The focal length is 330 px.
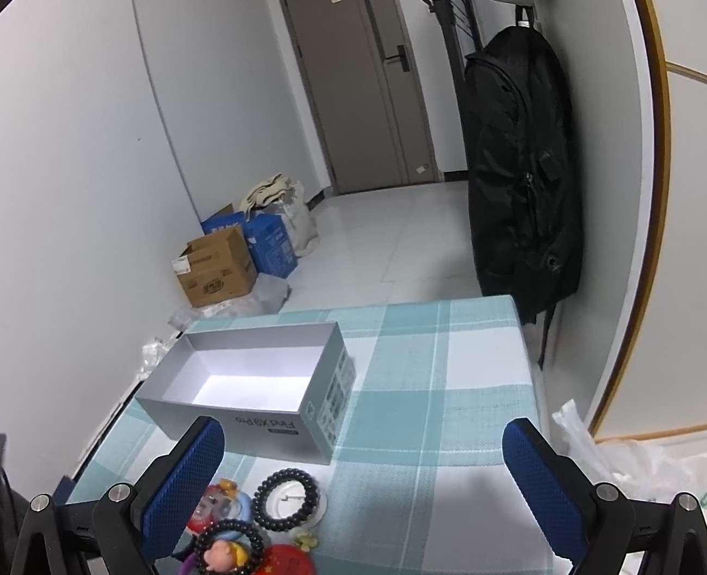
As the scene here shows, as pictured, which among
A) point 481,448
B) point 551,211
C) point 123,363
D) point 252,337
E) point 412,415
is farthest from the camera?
point 123,363

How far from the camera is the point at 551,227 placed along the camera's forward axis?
385 millimetres

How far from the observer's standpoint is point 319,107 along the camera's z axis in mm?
2302

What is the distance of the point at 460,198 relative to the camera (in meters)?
1.969

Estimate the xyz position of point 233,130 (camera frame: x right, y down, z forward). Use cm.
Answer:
(-64.7, -85.8, 158.4)

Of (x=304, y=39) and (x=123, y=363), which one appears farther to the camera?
(x=304, y=39)

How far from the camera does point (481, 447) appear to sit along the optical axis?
0.649 feet

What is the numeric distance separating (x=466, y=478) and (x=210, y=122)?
1742mm

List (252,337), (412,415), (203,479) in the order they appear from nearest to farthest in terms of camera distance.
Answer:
(203,479) < (412,415) < (252,337)

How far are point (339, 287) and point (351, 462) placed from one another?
1.127 meters

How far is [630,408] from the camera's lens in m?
0.345

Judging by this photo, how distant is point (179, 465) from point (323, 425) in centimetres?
15.9

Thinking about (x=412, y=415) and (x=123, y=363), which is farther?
(x=123, y=363)

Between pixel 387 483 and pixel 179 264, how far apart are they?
115.9 cm

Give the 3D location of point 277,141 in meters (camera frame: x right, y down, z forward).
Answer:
(-0.500, -0.972, 2.018)

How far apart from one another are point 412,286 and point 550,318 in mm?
663

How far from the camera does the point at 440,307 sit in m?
0.354

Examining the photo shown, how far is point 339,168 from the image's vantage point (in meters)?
2.544

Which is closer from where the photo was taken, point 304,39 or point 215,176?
point 215,176

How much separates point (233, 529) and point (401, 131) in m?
2.497

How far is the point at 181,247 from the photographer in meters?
1.252

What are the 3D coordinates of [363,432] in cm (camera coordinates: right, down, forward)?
(0.7, 11.0, 23.9)

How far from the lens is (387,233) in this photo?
1.714 m
